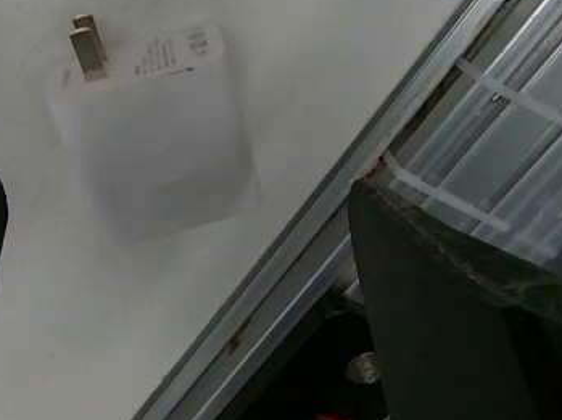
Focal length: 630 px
In the picture, if the metal table rail at x=509, y=156 slid a little to the right, would the sideways gap between the metal table rail at x=509, y=156 and the white plug adapter at x=155, y=124 widen? -> yes
To set a block down between the white plug adapter at x=155, y=124 and the metal table rail at x=509, y=156 in the image, which side of the white plug adapter at x=155, y=124 should it go on, right or left? -> right
